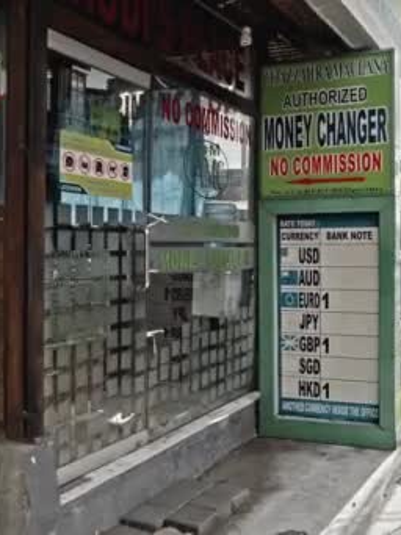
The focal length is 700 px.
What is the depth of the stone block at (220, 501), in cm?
428.1
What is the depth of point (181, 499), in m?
4.312
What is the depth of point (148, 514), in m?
3.943
